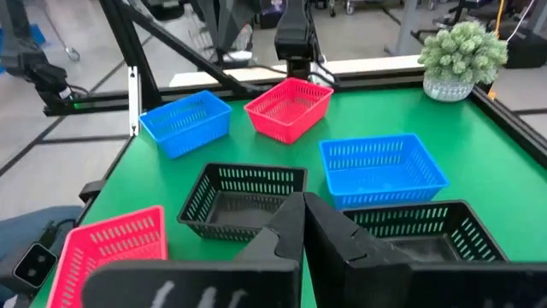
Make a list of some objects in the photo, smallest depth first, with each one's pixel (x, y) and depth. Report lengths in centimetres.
1. black plastic basket: [441, 230]; 34.3 cm
2. red plastic basket: [139, 234]; 36.0 cm
3. black plastic basket: [229, 202]; 42.0 cm
4. blue plastic basket: [397, 168]; 43.5 cm
5. potted green plant: [454, 61]; 50.4 cm
6. blue plastic basket: [179, 127]; 57.9 cm
7. red plastic basket: [285, 112]; 59.3 cm

